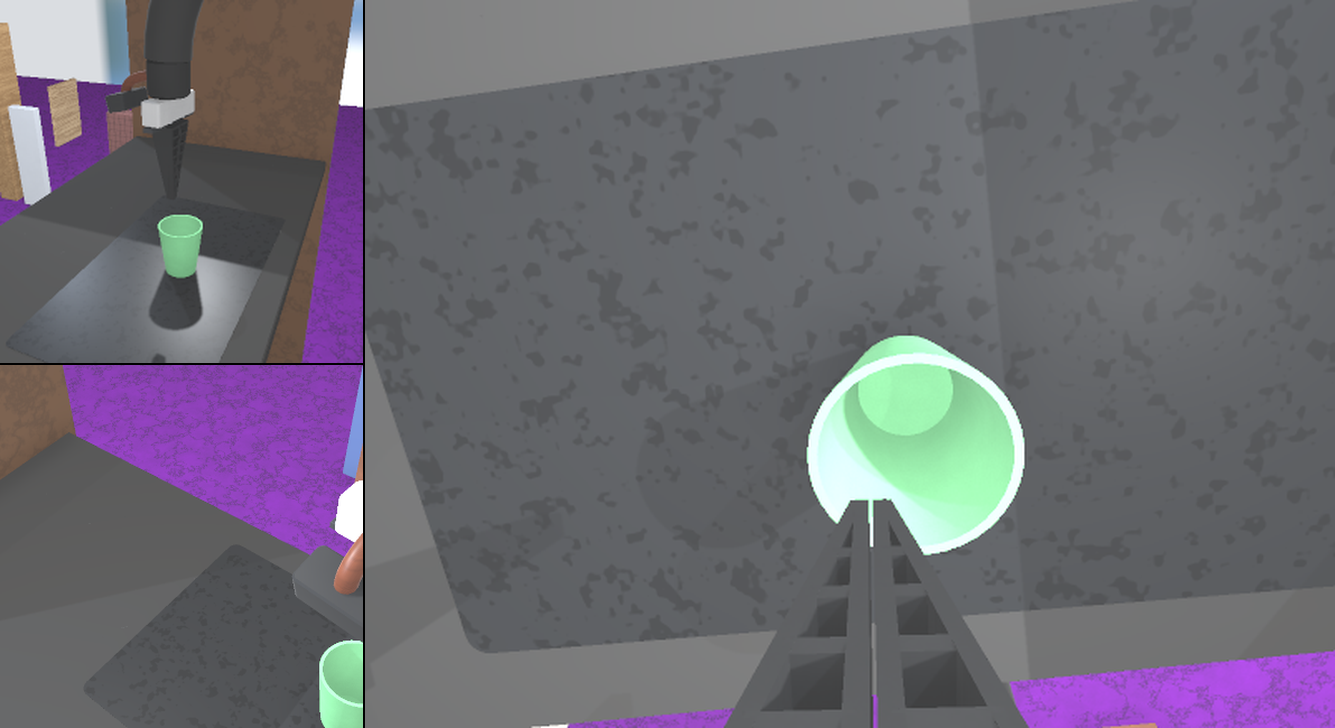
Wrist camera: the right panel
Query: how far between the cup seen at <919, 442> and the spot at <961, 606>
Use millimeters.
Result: Approximately 91 mm.
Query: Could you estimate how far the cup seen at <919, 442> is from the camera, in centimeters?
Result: The camera is 24.5 cm from the cup seen at <919, 442>.
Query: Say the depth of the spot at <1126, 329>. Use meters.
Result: Approximately 0.241 m.
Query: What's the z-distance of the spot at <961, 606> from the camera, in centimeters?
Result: I'd estimate 27.6 cm.
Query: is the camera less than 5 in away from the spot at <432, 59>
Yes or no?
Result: no
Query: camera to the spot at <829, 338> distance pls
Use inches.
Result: Roughly 9.8 in.
